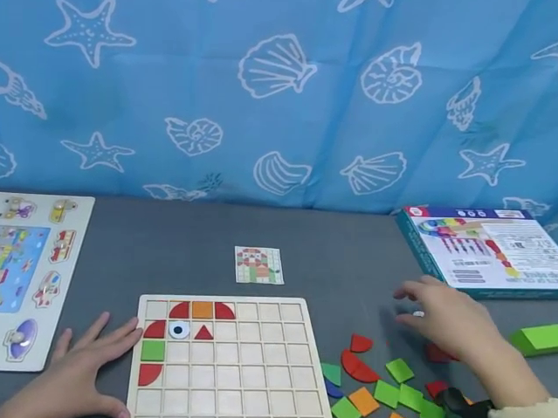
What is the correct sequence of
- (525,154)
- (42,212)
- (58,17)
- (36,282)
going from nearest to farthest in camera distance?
(58,17)
(36,282)
(42,212)
(525,154)

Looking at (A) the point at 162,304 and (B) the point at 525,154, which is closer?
(A) the point at 162,304

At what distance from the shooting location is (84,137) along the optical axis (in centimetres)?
57.2

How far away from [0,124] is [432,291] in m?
0.624

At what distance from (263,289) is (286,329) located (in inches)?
2.78

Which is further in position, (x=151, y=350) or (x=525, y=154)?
(x=525, y=154)

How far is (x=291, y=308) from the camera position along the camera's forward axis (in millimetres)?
574

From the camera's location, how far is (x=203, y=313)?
542mm

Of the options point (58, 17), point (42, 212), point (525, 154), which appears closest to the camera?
point (58, 17)

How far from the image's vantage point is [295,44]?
0.497 metres

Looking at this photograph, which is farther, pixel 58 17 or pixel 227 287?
pixel 227 287

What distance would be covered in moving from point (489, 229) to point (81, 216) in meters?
0.641

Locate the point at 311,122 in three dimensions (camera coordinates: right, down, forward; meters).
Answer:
(0.045, -0.137, 0.597)

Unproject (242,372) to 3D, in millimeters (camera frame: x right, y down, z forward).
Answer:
(-45, 211, 501)

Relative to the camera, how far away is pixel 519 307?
658 millimetres

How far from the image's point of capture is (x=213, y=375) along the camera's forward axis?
493mm

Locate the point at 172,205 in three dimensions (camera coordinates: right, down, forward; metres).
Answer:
(-0.181, -0.006, 0.691)

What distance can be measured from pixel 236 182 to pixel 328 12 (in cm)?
31.3

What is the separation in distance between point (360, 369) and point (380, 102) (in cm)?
37.6

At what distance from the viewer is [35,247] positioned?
0.559 meters

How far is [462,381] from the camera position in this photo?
54.6cm

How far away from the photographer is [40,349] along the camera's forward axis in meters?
0.462

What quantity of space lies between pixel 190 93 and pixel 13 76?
0.234 meters
